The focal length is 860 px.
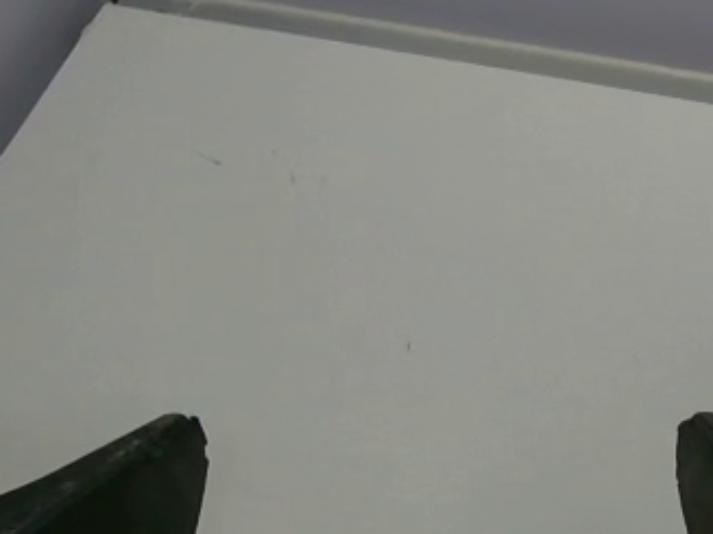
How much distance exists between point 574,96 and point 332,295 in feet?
0.76

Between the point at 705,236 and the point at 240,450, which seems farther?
the point at 705,236

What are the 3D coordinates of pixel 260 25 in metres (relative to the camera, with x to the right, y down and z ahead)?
(-0.068, -0.177, 0.661)

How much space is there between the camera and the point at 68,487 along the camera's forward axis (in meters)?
0.11

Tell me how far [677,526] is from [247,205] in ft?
1.02

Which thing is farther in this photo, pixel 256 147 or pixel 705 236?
pixel 256 147

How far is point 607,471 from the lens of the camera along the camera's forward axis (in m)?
0.41

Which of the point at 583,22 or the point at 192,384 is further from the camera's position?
the point at 583,22

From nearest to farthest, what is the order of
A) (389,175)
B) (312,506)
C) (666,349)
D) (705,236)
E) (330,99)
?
(312,506), (666,349), (705,236), (389,175), (330,99)

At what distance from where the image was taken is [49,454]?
1.448ft

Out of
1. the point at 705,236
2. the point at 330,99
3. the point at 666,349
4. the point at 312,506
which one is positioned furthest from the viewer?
the point at 330,99

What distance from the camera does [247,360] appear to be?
46.9 cm

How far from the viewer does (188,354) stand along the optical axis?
1.557 ft

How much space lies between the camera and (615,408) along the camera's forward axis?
1.432 ft

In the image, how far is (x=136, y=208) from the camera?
0.54 metres

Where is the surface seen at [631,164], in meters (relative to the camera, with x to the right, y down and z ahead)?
(0.179, -0.067, 0.546)

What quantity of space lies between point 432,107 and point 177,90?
172mm

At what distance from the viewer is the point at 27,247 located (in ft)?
1.73

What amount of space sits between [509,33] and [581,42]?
0.175 ft

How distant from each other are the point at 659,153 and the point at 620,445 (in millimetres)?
221

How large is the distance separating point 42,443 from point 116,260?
0.12 metres

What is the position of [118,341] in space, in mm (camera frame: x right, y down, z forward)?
(-127, 41, 482)

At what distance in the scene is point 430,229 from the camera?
52.0 centimetres
